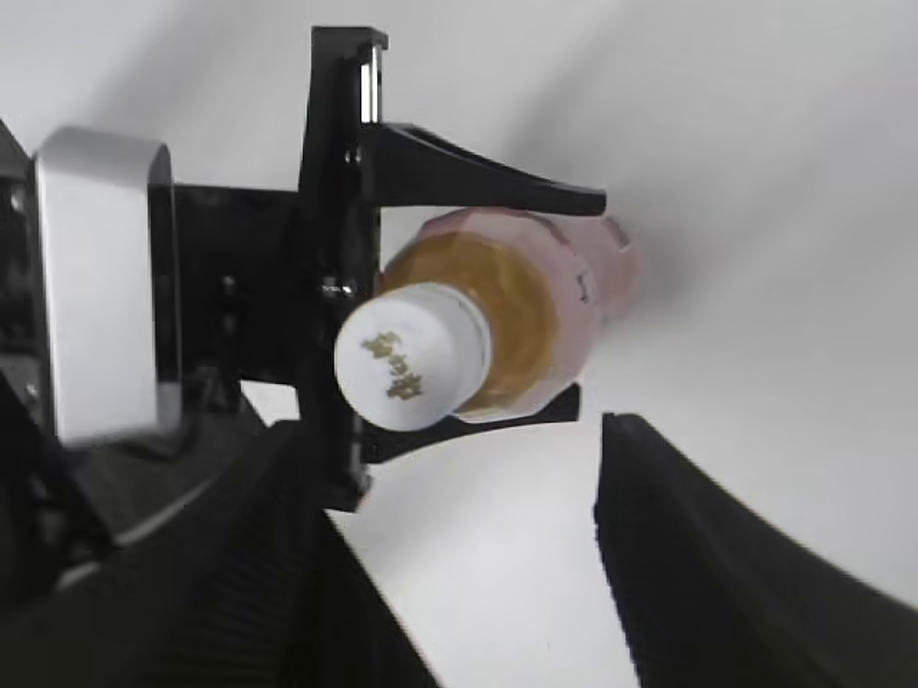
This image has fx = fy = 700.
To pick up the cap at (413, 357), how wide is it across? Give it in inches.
1.3 in.
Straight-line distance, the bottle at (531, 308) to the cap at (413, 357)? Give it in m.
0.041 m.
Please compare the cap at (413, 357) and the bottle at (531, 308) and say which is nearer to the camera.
The cap.
